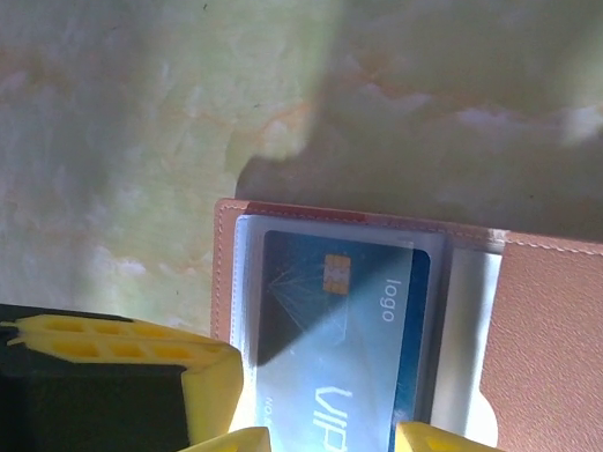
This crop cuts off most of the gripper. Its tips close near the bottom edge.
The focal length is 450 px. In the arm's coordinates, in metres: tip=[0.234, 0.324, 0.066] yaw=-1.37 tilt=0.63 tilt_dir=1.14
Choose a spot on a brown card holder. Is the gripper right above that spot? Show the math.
Brown card holder: pixel (587, 339)
Going straight down, the gripper lands at: (399, 392)
Offset right in the picture ~ 0.044 m
Offset up in the picture ~ 0.016 m
Picture right, in the arm's axes = (cos(yaw), sin(yaw)) = (cos(-1.37), sin(-1.37)) = (0.199, -0.980)
Picture up, in the arm's axes = (-sin(yaw), cos(yaw)) = (0.980, 0.199)
Move = offset right * picture right + offset up * picture up = 0.044 * (0.199, -0.980) + 0.016 * (0.980, 0.199) = (0.024, -0.040) m
Target = tip + move = (0.234, 0.324) + (0.024, -0.040) = (0.258, 0.284) m
Length of the move = sqrt(0.024**2 + (-0.040)**2) = 0.047 m
Lined up (within 0.02 m)? 0.047 >= 0.02, so no
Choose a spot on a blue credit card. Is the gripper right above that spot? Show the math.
Blue credit card: pixel (332, 339)
Going straight down, the gripper lands at: (399, 392)
Offset right in the picture ~ -0.021 m
Offset up in the picture ~ 0.013 m
Picture right, in the arm's axes = (cos(yaw), sin(yaw)) = (cos(-1.37), sin(-1.37)) = (0.199, -0.980)
Picture up, in the arm's axes = (-sin(yaw), cos(yaw)) = (0.980, 0.199)
Move = offset right * picture right + offset up * picture up = -0.021 * (0.199, -0.980) + 0.013 * (0.980, 0.199) = (0.009, 0.023) m
Target = tip + move = (0.234, 0.324) + (0.009, 0.023) = (0.243, 0.347) m
Length of the move = sqrt(0.009**2 + 0.023**2) = 0.025 m
Lined up (within 0.02 m)? 0.025 >= 0.02, so no
